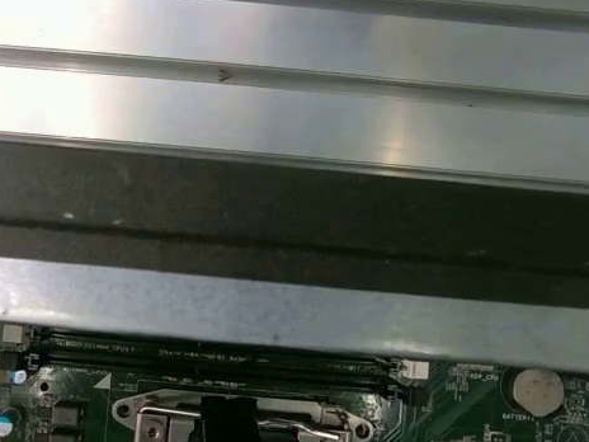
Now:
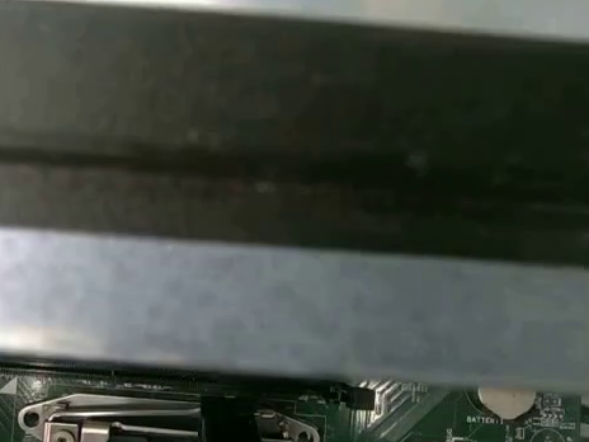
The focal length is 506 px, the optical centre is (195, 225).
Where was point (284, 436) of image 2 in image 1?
[345, 428]
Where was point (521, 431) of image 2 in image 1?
[549, 427]
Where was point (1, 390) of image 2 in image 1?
[97, 385]
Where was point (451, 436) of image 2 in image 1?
[488, 430]
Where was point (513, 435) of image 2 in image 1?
[542, 430]
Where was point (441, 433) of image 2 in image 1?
[480, 428]
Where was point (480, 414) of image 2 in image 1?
[514, 412]
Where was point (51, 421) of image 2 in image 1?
[142, 412]
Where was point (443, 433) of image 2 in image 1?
[482, 428]
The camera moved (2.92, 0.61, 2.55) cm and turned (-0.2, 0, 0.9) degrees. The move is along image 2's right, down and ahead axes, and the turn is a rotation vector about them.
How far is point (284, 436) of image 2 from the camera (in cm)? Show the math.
In image 1: (345, 428)
Lens distortion: small
Corrected for the turn = (345, 428) rotated by (0.2, 0, -0.9) degrees = (348, 424)
Parallax in x = 348 - 284 = 64 px
Pixels from centre = 348 - 195 = 153 px
Depth = (focal length * move right - pixels from centre * move ahead) / parallax = (506 * 2.92 - 153 * 2.55) / 64 = (1477.52 - 390.15) / 64 = 1087.37 / 64 = 17.0 cm
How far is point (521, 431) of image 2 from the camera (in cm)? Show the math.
In image 1: (549, 427)
Lens distortion: too large to triangulate
Depth: about 17.3 cm
